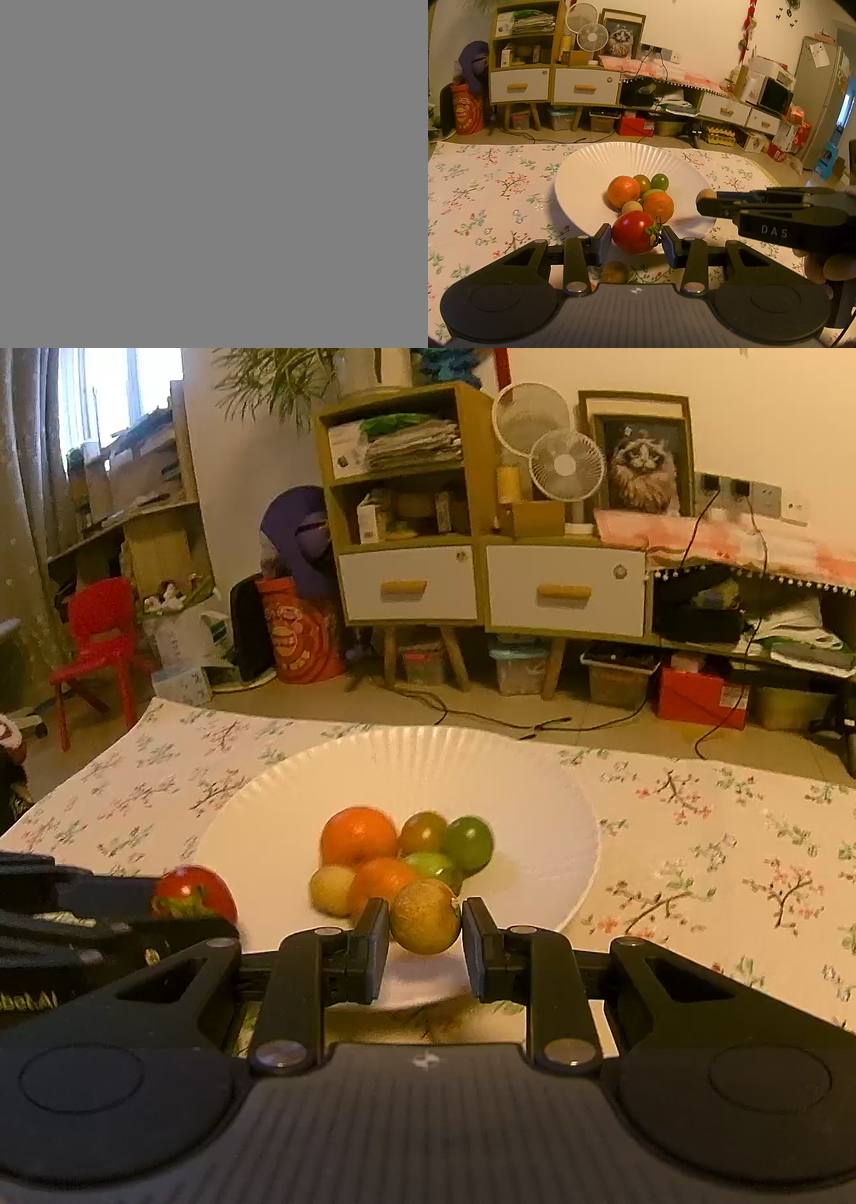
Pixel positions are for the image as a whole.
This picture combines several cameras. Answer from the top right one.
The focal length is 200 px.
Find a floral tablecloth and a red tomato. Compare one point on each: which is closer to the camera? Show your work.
Floral tablecloth: at (481, 187), depth ≈ 23.3 cm
Red tomato: at (633, 232), depth ≈ 13.9 cm
Comparison: 13.9 < 23.3
Closer: red tomato
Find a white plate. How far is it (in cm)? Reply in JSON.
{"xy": [593, 171], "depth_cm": 28.1}
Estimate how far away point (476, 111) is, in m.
0.898
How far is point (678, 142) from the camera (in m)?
1.289
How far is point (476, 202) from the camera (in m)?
0.210
